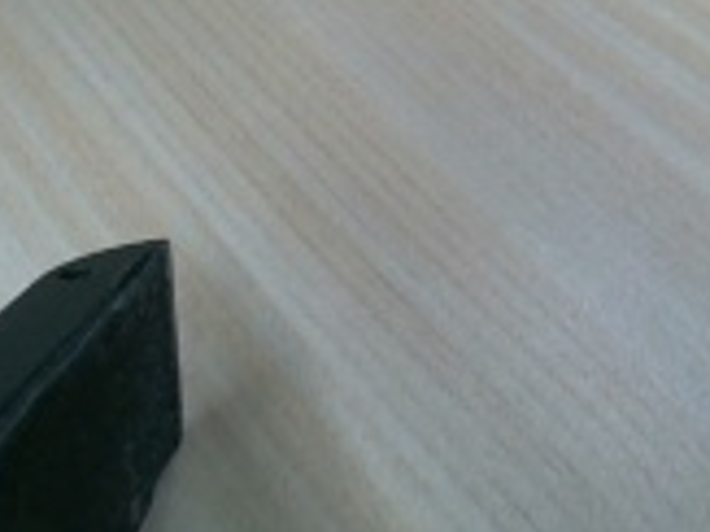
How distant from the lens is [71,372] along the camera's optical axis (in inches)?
2.64

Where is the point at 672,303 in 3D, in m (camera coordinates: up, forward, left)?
(-0.004, 0.109, -0.038)

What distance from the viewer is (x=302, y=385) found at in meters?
0.109

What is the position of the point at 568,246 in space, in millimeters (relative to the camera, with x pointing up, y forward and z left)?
(2, 113, -26)

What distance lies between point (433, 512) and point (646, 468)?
24 millimetres

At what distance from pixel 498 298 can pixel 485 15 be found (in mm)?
43

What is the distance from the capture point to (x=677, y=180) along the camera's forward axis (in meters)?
0.116

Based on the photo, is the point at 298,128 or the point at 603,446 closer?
the point at 603,446

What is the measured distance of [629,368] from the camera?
0.106m

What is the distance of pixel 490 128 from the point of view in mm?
122

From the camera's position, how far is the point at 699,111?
120mm

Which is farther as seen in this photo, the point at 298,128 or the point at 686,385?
the point at 298,128

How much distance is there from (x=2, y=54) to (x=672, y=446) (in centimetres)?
10.2

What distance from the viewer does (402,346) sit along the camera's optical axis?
0.360ft

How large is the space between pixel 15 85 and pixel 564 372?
0.082 metres

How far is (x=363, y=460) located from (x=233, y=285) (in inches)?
1.05

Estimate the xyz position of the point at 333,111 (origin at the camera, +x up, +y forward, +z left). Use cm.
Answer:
(2.0, 12.5, 0.3)

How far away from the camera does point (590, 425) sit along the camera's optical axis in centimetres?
10.3

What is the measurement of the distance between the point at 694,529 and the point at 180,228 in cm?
6.9

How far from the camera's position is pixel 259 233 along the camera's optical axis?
118mm

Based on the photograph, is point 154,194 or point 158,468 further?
point 154,194
